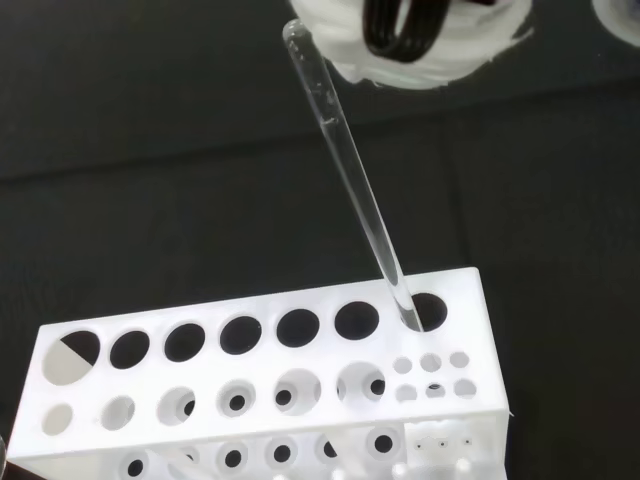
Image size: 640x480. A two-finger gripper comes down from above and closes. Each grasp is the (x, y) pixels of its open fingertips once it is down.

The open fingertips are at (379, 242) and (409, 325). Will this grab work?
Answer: No

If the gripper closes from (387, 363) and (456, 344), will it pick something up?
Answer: No

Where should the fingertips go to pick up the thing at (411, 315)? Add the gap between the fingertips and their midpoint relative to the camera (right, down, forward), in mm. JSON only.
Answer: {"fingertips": [[363, 291], [425, 272]], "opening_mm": 32, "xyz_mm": [35, 20, 296]}

